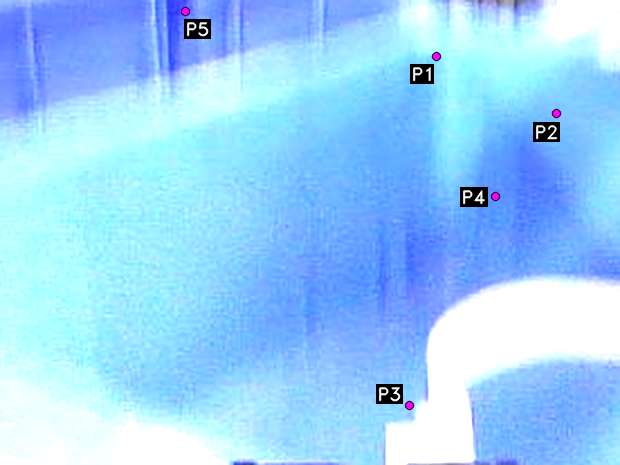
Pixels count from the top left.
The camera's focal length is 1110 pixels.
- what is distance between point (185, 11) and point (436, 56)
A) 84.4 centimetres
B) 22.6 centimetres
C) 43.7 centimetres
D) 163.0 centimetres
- B)
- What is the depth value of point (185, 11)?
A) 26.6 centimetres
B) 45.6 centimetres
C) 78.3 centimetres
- C)
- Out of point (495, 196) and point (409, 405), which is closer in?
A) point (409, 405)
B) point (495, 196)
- A)
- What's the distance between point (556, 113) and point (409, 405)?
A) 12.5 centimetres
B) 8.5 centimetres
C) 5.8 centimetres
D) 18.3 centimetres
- D)
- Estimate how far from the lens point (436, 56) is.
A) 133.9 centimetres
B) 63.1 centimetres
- B)
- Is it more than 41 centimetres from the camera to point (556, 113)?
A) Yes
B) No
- A)
